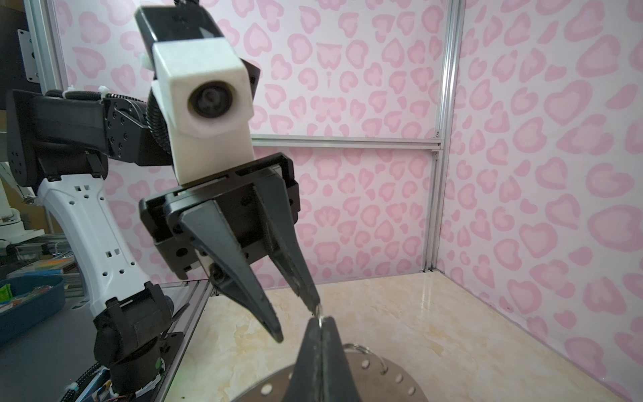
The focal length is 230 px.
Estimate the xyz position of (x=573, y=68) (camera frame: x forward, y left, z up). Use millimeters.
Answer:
(438, -493, 243)

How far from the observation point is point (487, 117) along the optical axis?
60.9cm

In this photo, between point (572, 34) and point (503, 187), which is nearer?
point (572, 34)

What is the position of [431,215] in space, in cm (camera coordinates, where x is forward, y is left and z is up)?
(77.4, -38.5, -4.3)

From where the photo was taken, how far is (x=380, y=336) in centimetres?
47.3

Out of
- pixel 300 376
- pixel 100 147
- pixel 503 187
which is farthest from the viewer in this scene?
pixel 503 187

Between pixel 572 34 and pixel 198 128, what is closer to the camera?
pixel 198 128

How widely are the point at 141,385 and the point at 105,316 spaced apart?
0.122 metres

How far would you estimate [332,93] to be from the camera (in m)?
0.672

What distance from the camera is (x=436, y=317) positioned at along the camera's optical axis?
1.746 feet

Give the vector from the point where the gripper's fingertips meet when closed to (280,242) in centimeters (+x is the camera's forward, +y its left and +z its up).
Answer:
(3.9, 2.2, 2.8)

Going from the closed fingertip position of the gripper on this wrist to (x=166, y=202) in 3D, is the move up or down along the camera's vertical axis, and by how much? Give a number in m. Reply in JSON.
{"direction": "up", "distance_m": 0.050}

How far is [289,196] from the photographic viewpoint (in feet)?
0.604

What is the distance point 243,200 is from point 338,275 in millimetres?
668

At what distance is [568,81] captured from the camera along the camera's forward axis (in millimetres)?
445

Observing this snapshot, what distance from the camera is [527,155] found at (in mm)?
515

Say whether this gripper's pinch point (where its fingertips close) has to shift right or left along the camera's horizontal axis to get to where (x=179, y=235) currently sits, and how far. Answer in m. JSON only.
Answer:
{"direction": "left", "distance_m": 0.083}

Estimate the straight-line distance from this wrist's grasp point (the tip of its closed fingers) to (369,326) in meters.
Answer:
0.470

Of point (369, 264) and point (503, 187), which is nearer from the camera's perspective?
point (503, 187)

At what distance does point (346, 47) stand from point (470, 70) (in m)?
0.369

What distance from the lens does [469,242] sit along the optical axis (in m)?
0.663

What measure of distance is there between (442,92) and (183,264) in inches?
32.72

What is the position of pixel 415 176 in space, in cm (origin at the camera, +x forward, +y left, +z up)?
(76.4, -32.3, 8.0)

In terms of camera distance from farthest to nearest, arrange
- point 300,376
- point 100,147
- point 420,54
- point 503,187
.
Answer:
point 420,54
point 503,187
point 100,147
point 300,376

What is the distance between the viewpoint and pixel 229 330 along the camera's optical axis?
0.486 meters

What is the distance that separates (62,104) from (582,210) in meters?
0.827

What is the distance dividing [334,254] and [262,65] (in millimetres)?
575
